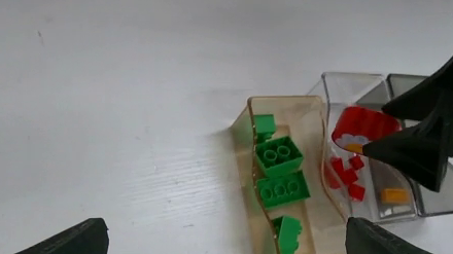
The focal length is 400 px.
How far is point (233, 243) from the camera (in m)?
0.40
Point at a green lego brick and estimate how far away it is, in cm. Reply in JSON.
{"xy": [279, 155], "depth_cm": 40.8}
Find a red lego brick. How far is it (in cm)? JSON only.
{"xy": [356, 191], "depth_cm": 45.2}
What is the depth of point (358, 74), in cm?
42.4
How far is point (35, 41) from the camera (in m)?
0.38
